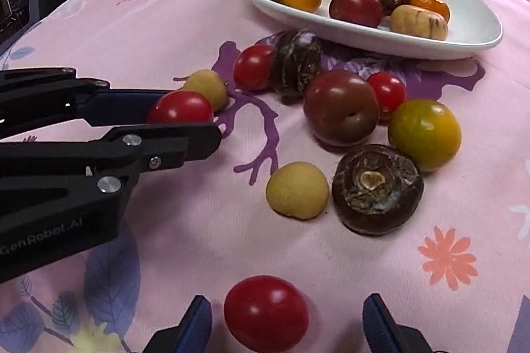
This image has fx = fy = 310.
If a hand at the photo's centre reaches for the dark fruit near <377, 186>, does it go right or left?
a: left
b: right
b
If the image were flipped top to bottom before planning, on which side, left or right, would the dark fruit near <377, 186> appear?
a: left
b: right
b
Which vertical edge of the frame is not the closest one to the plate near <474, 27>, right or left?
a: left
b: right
a
